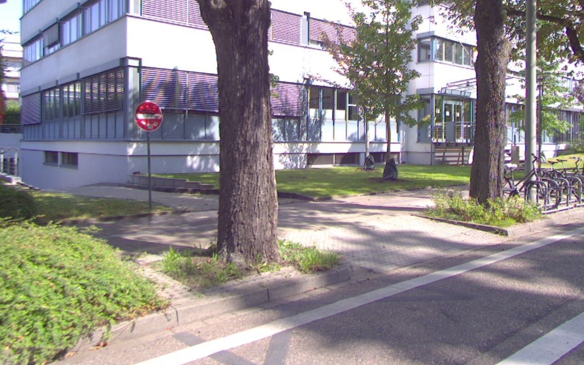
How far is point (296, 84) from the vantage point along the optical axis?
22106mm

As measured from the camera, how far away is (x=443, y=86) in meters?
26.4

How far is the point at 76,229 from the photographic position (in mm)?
8073

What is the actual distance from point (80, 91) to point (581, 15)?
19.1 m

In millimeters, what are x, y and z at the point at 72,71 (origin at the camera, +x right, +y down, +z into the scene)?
(-9890, -4810, 21738)

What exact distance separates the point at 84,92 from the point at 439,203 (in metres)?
16.8

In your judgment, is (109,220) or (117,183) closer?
(109,220)

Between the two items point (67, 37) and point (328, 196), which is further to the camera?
point (67, 37)

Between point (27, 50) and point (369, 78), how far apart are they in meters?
22.4

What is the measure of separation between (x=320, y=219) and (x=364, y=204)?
2482 mm

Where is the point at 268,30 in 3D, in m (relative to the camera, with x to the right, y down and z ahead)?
(-0.29, -1.83, 5.97)

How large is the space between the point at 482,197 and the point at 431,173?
10.1 m

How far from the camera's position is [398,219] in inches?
368

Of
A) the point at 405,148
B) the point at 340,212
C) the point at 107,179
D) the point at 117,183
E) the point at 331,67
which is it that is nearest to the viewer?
the point at 340,212

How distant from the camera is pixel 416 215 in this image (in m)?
9.71

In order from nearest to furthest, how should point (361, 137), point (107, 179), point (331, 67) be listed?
point (107, 179)
point (331, 67)
point (361, 137)

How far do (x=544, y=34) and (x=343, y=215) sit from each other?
28.1ft

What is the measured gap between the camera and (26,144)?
2899cm

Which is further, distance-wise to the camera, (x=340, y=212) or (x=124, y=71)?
(x=124, y=71)

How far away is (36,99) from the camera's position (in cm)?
2709

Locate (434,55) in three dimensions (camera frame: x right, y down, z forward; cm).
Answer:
(779, -667, 2607)

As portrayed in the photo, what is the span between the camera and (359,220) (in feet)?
30.0

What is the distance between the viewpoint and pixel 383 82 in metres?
15.2
